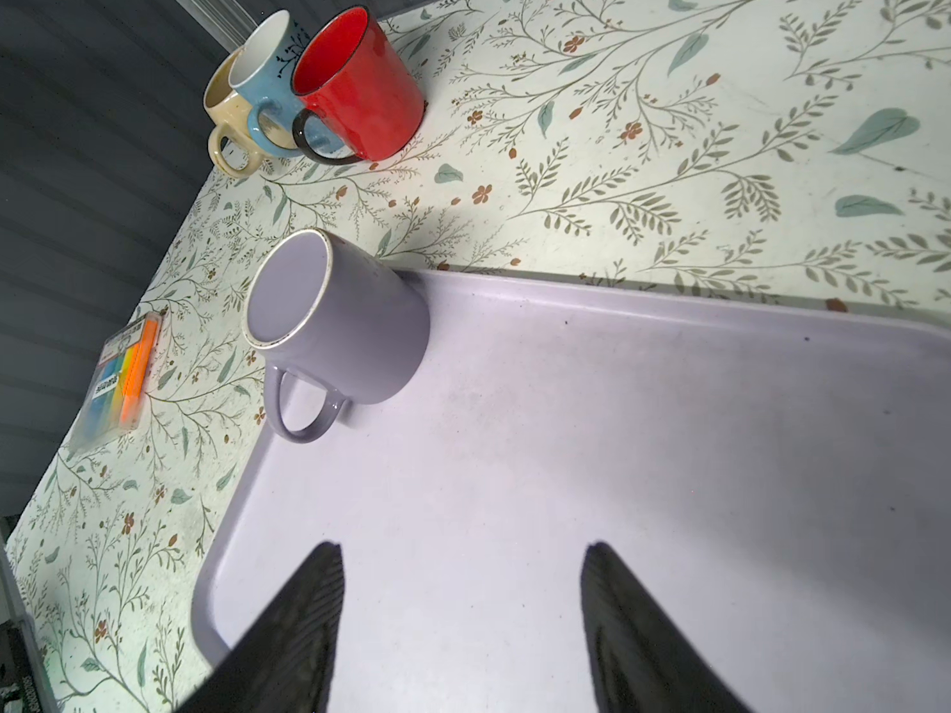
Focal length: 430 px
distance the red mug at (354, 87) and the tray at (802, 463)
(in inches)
about 14.2 in
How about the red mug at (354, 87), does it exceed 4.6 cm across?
yep
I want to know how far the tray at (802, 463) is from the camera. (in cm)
about 16.9 cm
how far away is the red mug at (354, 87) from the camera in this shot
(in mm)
about 343 mm
